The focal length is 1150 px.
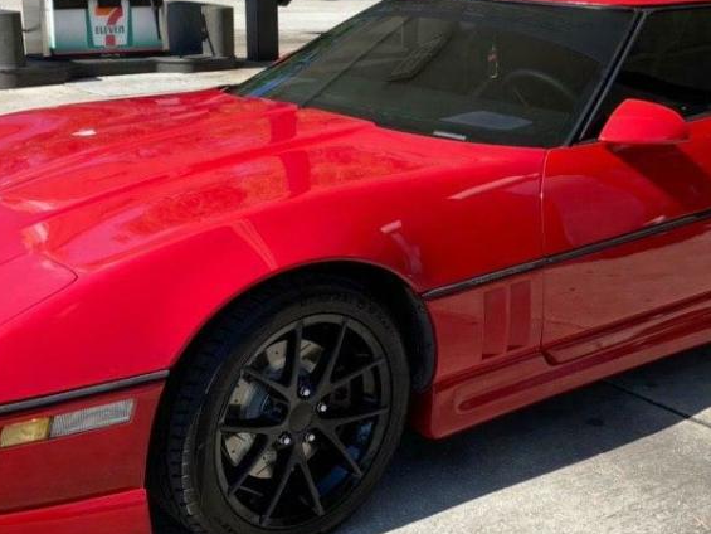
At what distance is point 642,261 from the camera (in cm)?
354

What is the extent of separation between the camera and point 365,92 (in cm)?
390

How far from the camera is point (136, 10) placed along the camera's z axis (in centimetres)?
1215

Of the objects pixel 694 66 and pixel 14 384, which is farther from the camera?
pixel 694 66

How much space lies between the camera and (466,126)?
3.52 metres

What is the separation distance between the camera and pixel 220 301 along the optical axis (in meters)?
2.63

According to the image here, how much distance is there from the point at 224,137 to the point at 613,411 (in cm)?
158

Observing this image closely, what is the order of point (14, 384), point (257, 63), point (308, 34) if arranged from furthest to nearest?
point (308, 34)
point (257, 63)
point (14, 384)

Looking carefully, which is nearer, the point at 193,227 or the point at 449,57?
the point at 193,227

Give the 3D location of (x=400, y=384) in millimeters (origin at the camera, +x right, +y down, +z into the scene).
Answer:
(120, 310, 3024)

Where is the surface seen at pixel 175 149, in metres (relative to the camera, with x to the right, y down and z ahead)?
(-0.52, -0.34, 3.36)

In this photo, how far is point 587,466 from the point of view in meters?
3.45

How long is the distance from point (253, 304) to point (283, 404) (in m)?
0.28

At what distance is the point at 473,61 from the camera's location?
385 centimetres

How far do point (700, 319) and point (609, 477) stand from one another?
771 millimetres

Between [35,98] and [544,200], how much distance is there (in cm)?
776

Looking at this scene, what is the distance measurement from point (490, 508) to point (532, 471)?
0.90 feet

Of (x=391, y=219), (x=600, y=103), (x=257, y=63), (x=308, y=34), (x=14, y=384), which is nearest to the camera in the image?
(x=14, y=384)

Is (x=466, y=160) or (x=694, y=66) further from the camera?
(x=694, y=66)

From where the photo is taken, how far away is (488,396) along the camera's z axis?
129 inches

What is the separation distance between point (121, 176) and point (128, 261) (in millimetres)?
586

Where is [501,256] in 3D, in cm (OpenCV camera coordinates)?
(40, -3, 317)

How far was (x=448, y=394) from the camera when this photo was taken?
10.4ft
